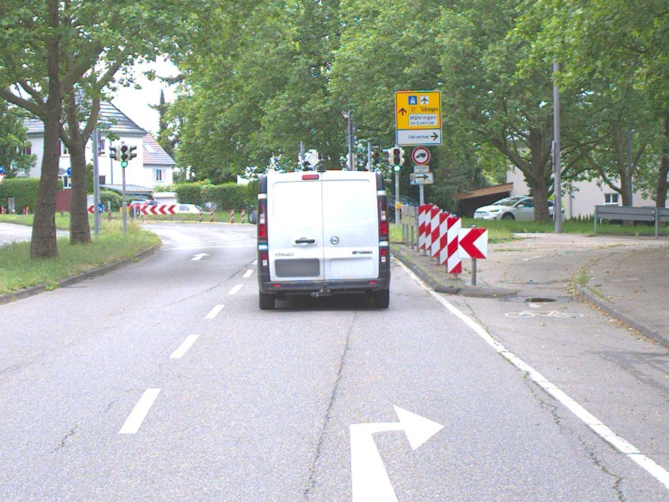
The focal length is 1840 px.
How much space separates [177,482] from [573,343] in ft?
34.5

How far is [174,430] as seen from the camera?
12.5 m

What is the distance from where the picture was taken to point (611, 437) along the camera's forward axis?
12332 mm

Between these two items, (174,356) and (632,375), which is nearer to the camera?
(632,375)

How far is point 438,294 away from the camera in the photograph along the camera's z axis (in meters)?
28.6

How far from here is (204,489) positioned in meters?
9.93

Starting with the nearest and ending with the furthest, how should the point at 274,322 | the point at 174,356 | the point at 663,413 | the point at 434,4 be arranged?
the point at 663,413
the point at 174,356
the point at 274,322
the point at 434,4

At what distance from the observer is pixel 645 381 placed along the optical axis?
16176 millimetres

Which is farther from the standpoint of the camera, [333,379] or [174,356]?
[174,356]

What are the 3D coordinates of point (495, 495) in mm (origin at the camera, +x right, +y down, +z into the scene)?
(851, 1277, 9736)

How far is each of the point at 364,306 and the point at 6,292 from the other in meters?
6.54

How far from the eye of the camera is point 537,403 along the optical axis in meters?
14.1

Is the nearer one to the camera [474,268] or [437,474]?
[437,474]

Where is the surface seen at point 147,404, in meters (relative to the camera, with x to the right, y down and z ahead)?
(-1.43, 1.16, 14.05)

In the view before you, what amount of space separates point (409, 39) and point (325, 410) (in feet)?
218

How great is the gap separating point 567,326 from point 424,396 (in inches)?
330

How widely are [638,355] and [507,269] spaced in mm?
18850

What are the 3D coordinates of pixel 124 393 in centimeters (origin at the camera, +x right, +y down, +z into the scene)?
(-170, 114, 1490)

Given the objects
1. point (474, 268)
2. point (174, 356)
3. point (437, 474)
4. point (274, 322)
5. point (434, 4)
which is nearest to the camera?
point (437, 474)

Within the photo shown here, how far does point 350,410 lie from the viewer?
44.8ft

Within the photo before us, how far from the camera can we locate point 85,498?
9761mm

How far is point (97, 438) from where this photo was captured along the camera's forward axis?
12.2m

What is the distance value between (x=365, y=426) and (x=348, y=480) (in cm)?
244
